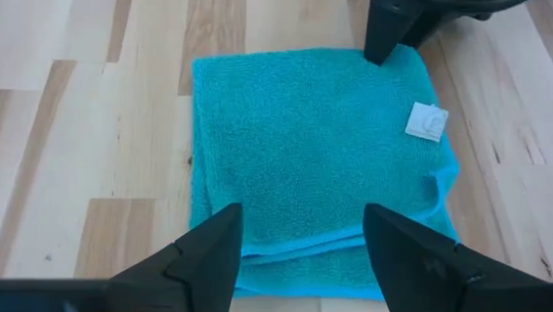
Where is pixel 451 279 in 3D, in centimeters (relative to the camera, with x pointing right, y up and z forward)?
(3.4, -2.4, 6.1)

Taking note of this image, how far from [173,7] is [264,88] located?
110mm

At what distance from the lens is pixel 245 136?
0.194m

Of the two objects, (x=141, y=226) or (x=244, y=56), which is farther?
(x=244, y=56)

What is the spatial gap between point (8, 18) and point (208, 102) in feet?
0.540

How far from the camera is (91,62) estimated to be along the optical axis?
0.218 metres

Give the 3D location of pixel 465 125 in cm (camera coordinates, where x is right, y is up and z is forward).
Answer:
(13.9, 2.2, 23.2)

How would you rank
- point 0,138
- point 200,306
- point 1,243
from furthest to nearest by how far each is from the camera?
point 0,138 > point 1,243 > point 200,306

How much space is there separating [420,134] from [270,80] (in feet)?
0.333

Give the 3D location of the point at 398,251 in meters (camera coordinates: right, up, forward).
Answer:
(0.032, -0.025, 0.082)

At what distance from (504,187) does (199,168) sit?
0.667 feet

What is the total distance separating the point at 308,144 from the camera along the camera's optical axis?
194 millimetres

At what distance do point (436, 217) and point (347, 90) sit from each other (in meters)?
0.096

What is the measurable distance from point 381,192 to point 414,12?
0.369ft

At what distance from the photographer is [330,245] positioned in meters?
0.172

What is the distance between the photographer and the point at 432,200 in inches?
7.18

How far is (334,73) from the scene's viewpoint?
21.5 cm

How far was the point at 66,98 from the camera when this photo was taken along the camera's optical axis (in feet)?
0.670

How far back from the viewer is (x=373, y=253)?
96 mm

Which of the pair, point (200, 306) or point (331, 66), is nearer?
point (200, 306)

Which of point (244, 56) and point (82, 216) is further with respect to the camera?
point (244, 56)

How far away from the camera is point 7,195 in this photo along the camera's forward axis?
0.174 m

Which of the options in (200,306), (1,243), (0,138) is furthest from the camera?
(0,138)
